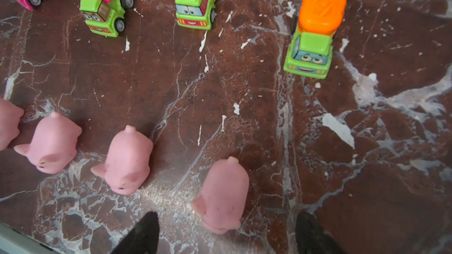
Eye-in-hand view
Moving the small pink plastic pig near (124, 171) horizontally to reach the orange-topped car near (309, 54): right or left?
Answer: right
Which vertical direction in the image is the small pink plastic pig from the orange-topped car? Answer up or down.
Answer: down
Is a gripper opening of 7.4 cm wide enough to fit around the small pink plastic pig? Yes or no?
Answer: yes
